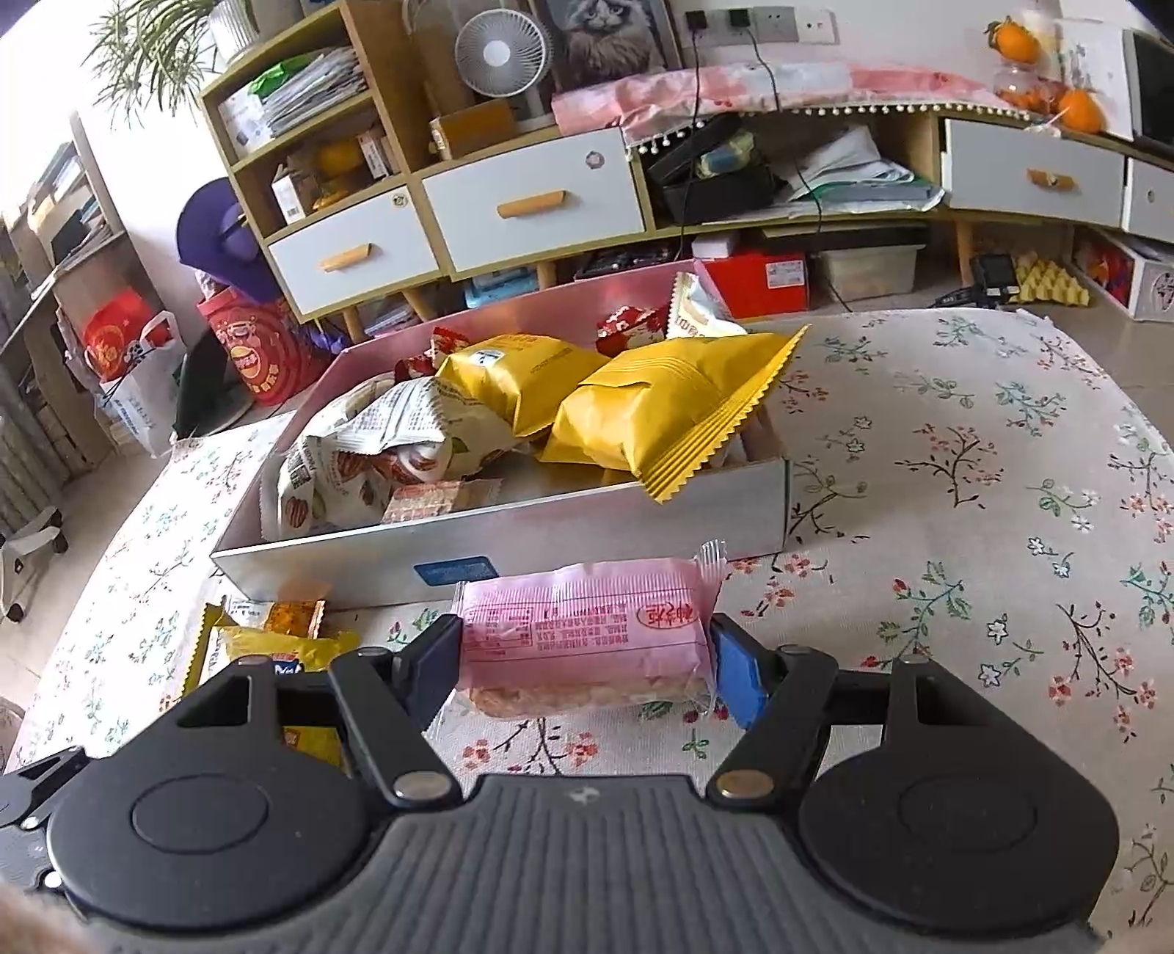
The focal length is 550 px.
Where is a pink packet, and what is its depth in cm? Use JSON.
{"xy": [585, 634], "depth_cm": 12.5}
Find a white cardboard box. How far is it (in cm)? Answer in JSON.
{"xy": [413, 561], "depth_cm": 20.1}
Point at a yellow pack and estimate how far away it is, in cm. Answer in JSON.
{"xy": [654, 415], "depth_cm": 15.9}
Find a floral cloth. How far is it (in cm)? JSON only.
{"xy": [984, 511], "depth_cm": 17.9}
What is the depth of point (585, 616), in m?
0.127
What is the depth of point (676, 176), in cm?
77.4
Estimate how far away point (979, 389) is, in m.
0.228
